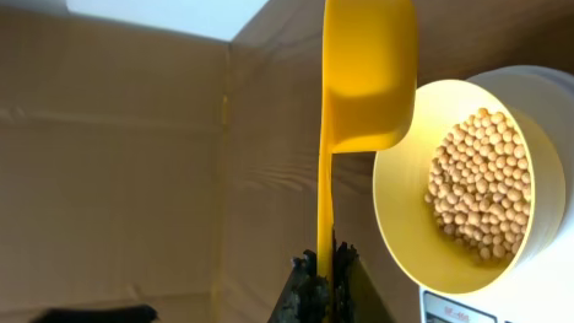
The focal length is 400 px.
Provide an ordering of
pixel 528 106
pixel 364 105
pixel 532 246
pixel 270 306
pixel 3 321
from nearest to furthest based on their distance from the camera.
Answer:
pixel 364 105, pixel 532 246, pixel 528 106, pixel 270 306, pixel 3 321

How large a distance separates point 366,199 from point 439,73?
156 millimetres

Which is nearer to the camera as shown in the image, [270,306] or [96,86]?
[270,306]

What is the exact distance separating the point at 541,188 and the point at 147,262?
34.25 inches

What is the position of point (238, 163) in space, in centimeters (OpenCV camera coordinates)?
(-10.1, 0.5, 86.1)

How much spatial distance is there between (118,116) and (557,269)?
0.864 m

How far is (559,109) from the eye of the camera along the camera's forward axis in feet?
0.649

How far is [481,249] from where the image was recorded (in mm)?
229

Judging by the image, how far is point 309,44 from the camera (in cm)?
57.3

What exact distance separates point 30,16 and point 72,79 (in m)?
0.144

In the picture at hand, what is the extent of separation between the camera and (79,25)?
86.1cm

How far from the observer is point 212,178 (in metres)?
0.963

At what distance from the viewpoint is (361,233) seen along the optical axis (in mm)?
432

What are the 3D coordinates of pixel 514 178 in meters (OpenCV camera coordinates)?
(0.129, 0.010, 0.216)

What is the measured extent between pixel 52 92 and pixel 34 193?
0.669 feet

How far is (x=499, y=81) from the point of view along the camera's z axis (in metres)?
0.229

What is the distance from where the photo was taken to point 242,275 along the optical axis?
0.793 metres

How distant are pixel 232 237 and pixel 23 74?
528 millimetres

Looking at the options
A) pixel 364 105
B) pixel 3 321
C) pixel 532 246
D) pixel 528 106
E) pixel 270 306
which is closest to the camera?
pixel 364 105

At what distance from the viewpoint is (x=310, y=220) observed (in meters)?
0.541

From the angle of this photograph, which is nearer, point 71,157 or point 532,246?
point 532,246

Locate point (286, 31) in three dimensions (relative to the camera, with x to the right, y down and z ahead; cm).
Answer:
(0.0, -21.6, 65.4)

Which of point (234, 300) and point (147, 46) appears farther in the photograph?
point (147, 46)
